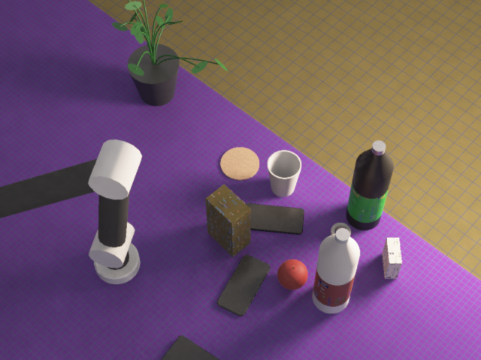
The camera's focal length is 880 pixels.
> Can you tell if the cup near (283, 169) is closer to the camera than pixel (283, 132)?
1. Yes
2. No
1
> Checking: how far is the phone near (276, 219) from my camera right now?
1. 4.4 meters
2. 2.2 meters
2
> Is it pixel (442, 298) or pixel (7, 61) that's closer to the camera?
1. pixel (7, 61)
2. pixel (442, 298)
2
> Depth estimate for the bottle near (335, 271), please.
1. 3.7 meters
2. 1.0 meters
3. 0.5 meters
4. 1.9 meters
4
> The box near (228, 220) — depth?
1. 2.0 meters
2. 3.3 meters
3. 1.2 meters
1
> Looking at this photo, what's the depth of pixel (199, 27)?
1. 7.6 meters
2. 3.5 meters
2
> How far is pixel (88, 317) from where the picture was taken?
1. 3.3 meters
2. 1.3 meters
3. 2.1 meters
3
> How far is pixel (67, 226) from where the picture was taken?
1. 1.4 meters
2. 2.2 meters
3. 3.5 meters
2
